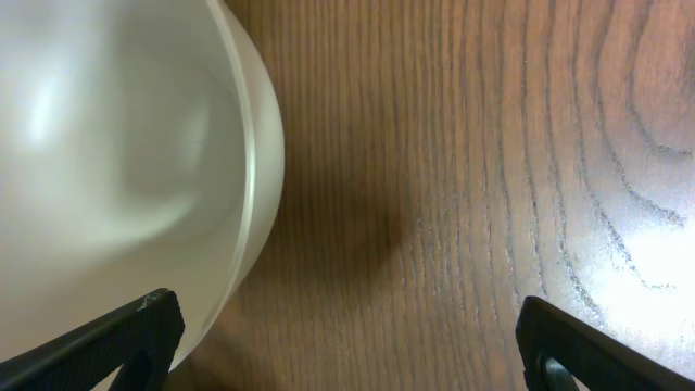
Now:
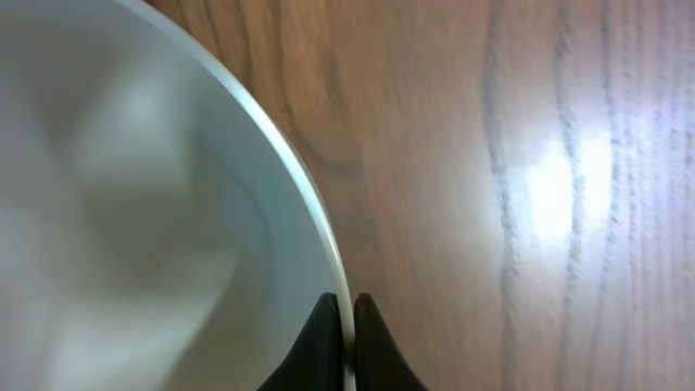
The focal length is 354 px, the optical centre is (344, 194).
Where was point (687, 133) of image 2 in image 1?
out of view
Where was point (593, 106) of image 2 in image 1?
out of view
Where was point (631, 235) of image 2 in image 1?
out of view
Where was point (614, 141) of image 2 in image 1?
out of view
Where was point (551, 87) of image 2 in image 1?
out of view
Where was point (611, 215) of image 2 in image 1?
out of view
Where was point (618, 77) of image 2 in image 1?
out of view
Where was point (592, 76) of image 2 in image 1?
out of view
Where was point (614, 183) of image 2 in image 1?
out of view
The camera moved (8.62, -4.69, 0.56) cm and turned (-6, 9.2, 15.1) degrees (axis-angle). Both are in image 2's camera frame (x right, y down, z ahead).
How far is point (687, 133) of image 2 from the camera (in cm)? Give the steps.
Same point in image 1: out of view, so can't triangulate
Estimated depth ≈ 12.6 cm
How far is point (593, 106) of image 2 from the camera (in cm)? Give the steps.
Same point in image 1: out of view, so can't triangulate
Estimated depth ≈ 12.4 cm
